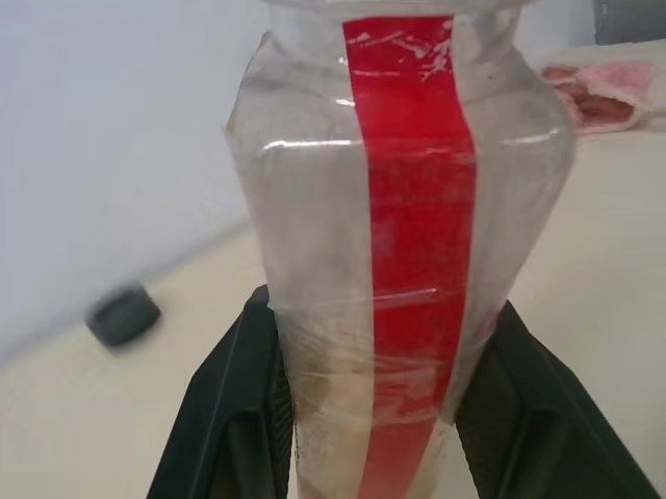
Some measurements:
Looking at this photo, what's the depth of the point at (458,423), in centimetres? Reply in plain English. The depth of the point at (458,423) is 7.4 cm.
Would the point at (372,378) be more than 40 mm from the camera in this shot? yes
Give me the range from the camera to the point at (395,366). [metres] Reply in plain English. The camera sees the point at (395,366) at a depth of 0.064 m.
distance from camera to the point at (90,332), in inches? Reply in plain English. Along the camera's viewing axis, the point at (90,332) is 19.4 in out.
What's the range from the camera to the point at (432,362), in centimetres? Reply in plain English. From where the picture was taken, the point at (432,362) is about 6.4 cm away.
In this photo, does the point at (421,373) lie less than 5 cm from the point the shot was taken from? no
